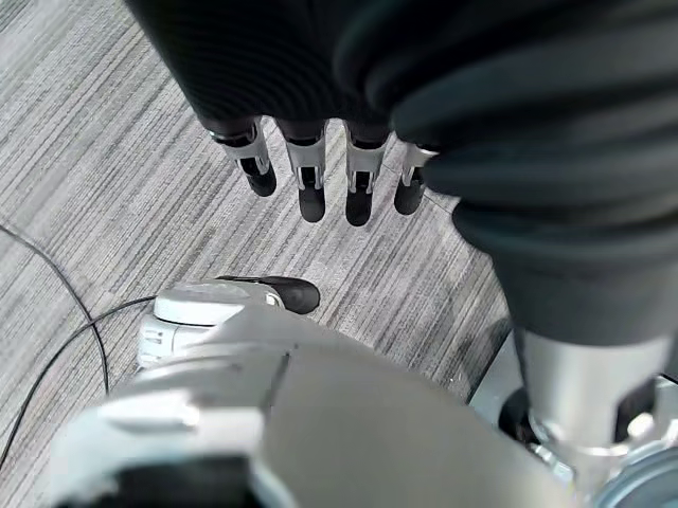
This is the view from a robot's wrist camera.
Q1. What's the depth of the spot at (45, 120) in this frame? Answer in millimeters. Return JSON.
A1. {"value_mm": 489}

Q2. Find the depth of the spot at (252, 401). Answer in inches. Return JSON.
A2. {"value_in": 4.2}

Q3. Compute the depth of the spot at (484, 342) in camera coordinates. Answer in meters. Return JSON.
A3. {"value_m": 0.621}

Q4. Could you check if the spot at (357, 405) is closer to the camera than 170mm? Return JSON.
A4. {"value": true}

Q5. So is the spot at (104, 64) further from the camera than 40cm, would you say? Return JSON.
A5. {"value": true}

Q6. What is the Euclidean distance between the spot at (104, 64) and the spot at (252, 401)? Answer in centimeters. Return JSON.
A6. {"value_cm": 63.6}

